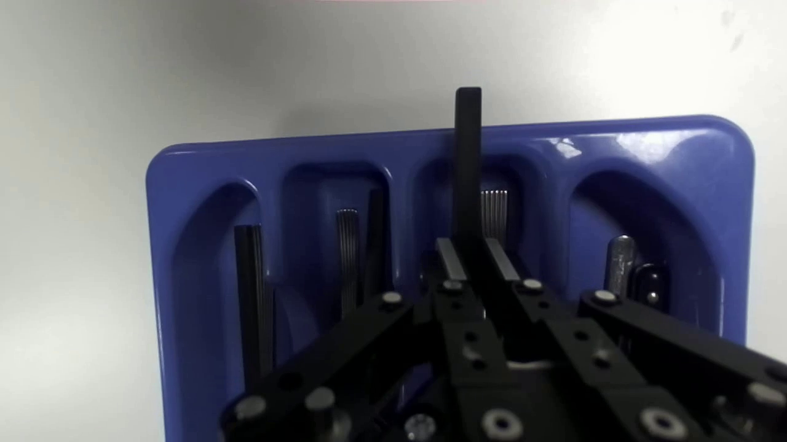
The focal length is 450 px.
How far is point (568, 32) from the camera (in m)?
0.232
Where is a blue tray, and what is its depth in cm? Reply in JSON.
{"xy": [209, 157], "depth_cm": 22.9}
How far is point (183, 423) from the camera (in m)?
0.254
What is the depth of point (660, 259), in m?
0.216
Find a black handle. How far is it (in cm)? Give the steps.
Location: (468, 159)
Edge pixels: (467, 87), (467, 237)
Size in the image = 237 - 87 = 150 px
True size ≈ 5.7 cm
Depth = focal length * true size / size in the image = 450 * 5.7 / 150 = 17.1 cm
